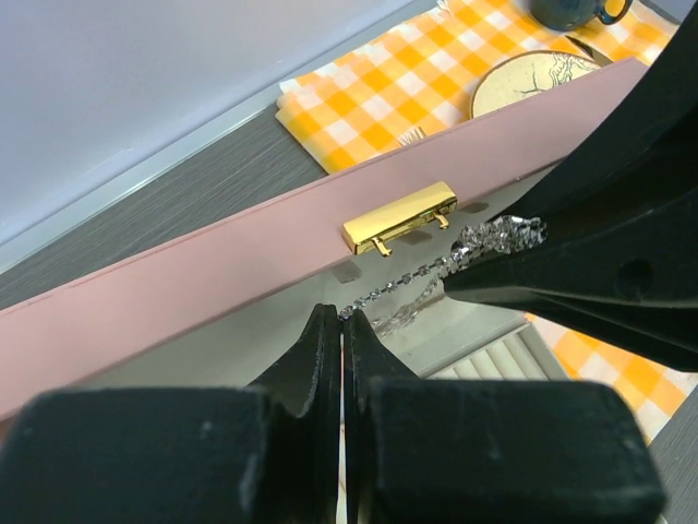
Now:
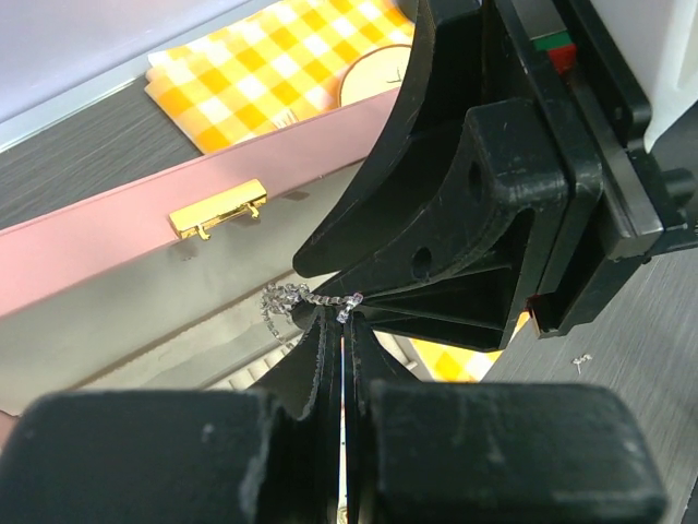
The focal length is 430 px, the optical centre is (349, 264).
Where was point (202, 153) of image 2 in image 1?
[329, 175]
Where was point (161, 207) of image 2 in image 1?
[331, 218]
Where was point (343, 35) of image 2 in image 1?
[470, 48]
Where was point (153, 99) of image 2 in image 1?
[283, 125]
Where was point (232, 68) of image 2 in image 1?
[358, 90]
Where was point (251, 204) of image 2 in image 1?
[437, 212]
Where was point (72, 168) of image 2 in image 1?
[209, 194]
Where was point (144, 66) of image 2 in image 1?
[275, 94]
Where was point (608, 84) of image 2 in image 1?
out of view
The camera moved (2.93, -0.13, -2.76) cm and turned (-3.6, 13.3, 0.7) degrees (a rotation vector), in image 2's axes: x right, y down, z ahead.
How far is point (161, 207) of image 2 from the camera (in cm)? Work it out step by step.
In image 1: (331, 218)
Lens distortion: small
With the camera's turn undone = (331, 218) rotated by (3.6, -13.3, -0.7) degrees = (227, 189)
Disparity in x = 227 − 161 = 66 px
Pixels from centre = 227 − 349 = -122 px
Depth = (focal length × move right − pixels from centre × move ahead) / disparity = (430 × 2.93 − (-122) × (-2.76)) / 66 = (1259.9 − 336.72) / 66 = 923.18 / 66 = 14.0 cm
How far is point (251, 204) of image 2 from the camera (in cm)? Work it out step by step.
In image 1: (437, 212)
Lens distortion: small
With the camera's turn undone = (437, 212) rotated by (3.6, -13.3, -0.7) degrees = (336, 185)
Disparity in x = 336 − 251 = 85 px
Pixels from centre = 336 − 349 = -13 px
Depth = (focal length × move right − pixels from centre × move ahead) / disparity = (430 × 2.93 − (-13) × (-2.76)) / 85 = (1259.9 − 35.88) / 85 = 1224.02 / 85 = 14.4 cm
